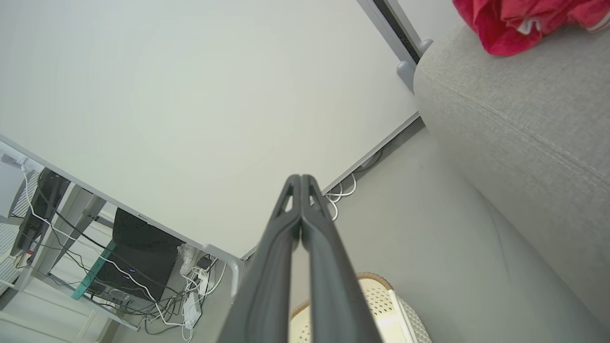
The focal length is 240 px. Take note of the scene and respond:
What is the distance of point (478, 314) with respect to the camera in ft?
1.325

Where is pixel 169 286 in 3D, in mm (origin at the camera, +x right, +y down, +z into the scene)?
(-1009, 883, 1747)

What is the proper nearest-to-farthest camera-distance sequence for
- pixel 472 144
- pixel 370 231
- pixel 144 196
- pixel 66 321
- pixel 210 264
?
pixel 472 144 < pixel 370 231 < pixel 144 196 < pixel 210 264 < pixel 66 321

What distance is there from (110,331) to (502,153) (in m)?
3.054

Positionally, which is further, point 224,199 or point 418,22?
point 224,199

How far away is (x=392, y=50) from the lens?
2.061 feet

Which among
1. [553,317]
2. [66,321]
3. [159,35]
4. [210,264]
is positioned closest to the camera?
[553,317]

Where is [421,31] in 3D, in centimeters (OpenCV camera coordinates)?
(31.7, -37.2, 61.0)

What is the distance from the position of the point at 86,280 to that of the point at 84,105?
50.18 inches

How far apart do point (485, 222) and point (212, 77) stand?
0.739 m

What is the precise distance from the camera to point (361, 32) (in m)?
0.597

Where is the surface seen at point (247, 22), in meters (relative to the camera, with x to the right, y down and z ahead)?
(-0.135, -0.364, 0.563)

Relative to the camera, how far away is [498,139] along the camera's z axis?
22.9cm

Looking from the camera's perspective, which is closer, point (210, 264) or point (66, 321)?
point (210, 264)

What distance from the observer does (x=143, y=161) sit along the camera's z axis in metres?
0.731

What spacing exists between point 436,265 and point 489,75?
416 mm

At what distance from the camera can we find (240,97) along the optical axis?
657mm

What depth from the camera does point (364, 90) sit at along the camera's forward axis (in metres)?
0.680

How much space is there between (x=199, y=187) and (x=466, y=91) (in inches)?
30.70

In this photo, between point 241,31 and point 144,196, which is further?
point 144,196

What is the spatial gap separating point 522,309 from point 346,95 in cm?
60.1

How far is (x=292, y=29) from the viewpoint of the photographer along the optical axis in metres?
0.581

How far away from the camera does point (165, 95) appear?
0.633 metres
